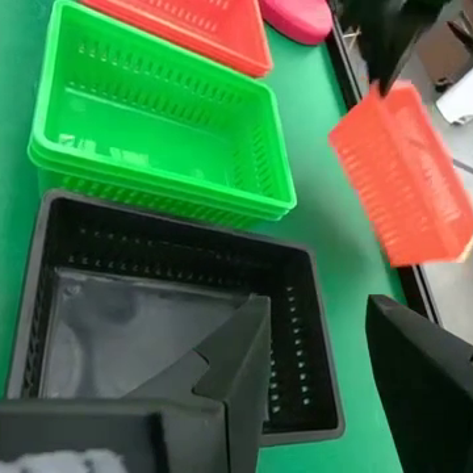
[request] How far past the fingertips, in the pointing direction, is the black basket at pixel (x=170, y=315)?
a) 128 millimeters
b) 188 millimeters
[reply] a
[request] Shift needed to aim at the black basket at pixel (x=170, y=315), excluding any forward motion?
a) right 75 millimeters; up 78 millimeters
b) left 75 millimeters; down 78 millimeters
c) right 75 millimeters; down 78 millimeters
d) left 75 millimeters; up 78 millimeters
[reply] b
